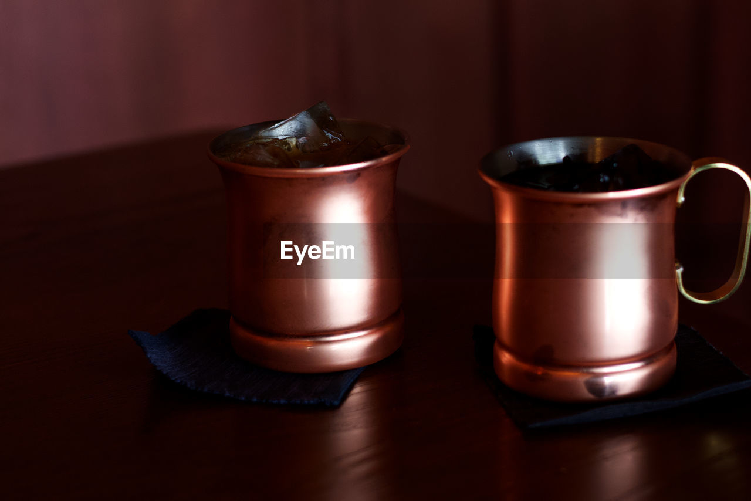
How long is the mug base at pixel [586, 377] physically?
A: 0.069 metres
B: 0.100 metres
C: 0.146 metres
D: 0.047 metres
A

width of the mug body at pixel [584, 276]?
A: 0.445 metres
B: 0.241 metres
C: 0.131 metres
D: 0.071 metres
D

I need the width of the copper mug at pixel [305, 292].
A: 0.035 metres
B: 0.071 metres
B

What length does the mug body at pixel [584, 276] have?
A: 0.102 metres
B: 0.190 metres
A

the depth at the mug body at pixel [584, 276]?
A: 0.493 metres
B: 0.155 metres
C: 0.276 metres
A

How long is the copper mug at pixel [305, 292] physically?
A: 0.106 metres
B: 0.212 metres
A

